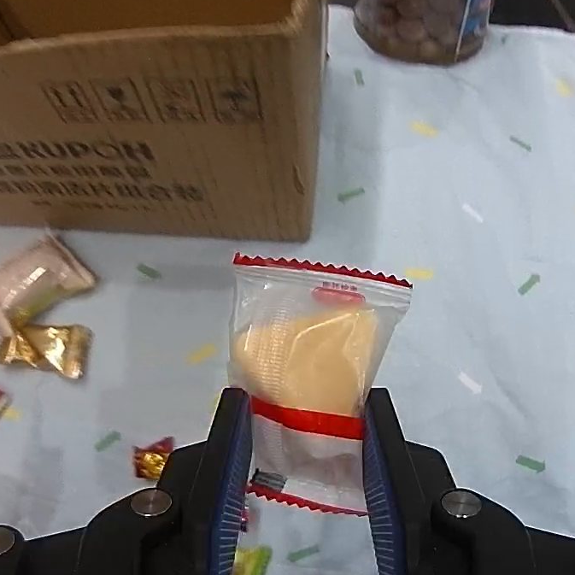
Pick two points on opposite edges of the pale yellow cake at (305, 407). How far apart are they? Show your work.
True size ≈ 6.1 cm
Edge pixels: (293, 504), (324, 263)
Apparent size = sqrt((324 - 293)^2 + (504 - 263)^2) = 243 px
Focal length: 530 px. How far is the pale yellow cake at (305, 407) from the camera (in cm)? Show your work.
Depth = focal length * true size / apparent size = 530 * 6.1 / 243 = 13.3 cm
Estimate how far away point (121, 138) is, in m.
0.198
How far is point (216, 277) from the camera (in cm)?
27.7
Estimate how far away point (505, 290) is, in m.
0.267
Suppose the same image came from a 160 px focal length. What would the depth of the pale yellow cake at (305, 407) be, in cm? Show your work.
Depth = focal length * true size / apparent size = 160 * 6.1 / 243 = 4.0 cm
